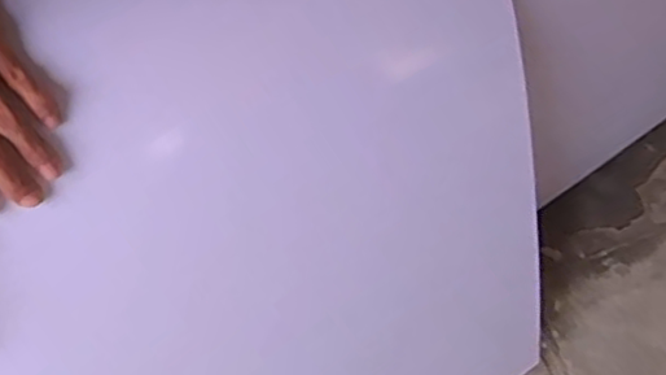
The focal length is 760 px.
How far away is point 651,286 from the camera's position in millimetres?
1150

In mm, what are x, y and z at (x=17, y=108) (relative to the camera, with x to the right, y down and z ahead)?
(-200, -51, 480)

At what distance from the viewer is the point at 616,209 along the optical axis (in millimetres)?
1206

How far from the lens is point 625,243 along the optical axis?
1180 mm

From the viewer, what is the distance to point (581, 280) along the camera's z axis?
1146 mm

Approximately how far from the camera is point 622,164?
126.5 centimetres

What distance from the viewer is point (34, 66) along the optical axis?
489mm

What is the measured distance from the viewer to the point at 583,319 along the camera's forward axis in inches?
43.90

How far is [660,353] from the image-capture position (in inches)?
43.42

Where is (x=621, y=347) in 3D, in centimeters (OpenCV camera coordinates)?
(41.7, 22.8, 110.4)

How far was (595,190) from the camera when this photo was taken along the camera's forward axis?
120.4 centimetres

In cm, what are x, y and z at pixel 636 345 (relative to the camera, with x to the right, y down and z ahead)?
(44.0, 22.7, 110.7)
